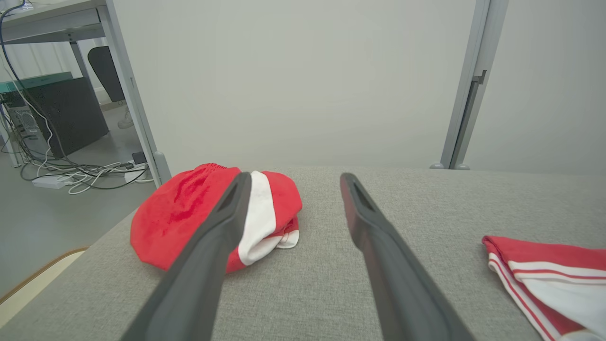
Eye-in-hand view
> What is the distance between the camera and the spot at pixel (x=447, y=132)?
It's 25.3 inches away.
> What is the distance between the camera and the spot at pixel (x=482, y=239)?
It's 9.2 inches away.
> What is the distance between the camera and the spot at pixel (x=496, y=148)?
It's 25.2 inches away.
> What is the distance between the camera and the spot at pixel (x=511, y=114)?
It's 23.4 inches away.
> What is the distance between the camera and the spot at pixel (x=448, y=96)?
It's 23.6 inches away.
